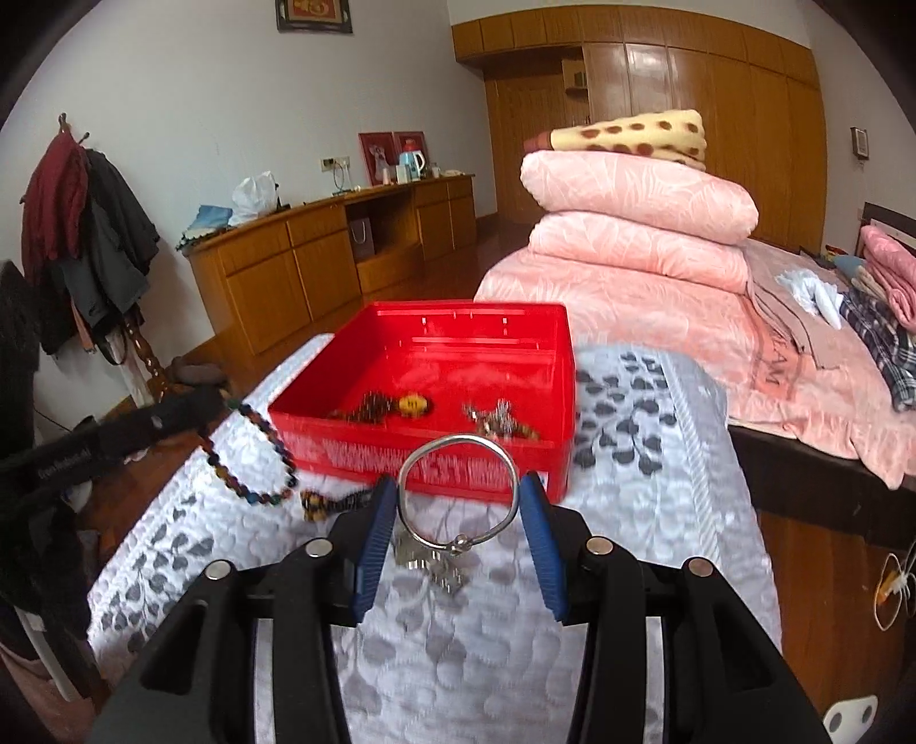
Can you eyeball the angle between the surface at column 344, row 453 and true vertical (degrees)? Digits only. 2
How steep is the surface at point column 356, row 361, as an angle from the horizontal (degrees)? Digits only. 82
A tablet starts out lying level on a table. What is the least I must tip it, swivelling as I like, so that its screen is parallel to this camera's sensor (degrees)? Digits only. 56
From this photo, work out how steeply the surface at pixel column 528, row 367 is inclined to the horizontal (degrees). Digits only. 2
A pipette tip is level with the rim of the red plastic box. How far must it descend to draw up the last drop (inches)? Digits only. 2.5
